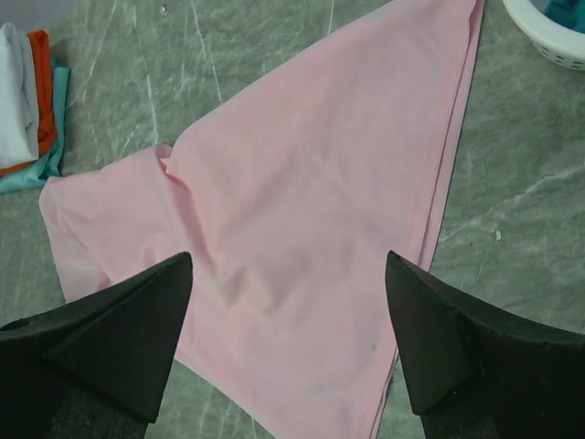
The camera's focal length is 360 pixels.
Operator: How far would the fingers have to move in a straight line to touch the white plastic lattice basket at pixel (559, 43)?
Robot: 19.6 centimetres
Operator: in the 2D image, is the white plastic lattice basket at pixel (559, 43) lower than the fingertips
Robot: no
